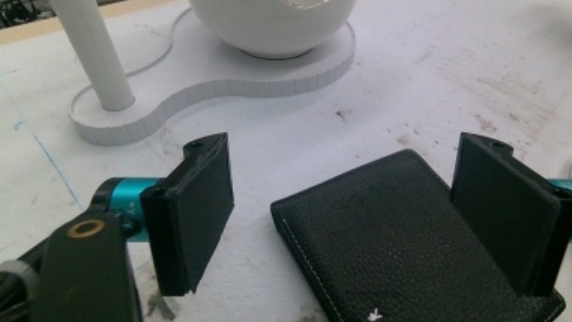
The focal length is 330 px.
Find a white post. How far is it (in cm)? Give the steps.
Position in the image: (83, 26)
Edges: (73, 43), (106, 28)
Size in pixels = sqrt((106 - 73)^2 + (43 - 28)^2) = 36 px
Physical size ≈ 1.9 cm
Distance = focal length * physical size / size in pixels = 330 * 1.9 / 36 = 17.4 cm
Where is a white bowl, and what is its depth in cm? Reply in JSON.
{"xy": [272, 11], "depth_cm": 21.6}
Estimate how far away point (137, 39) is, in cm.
29.9
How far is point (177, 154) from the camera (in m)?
0.214
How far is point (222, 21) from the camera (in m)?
0.231
